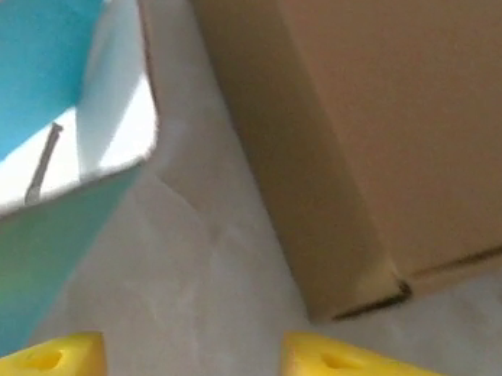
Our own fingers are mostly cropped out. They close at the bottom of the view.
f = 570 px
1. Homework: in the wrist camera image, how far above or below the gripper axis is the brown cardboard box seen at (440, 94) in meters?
Up 0.005 metres.
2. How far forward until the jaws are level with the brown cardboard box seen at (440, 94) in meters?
0.113 metres.
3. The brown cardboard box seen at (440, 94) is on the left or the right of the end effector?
Right.
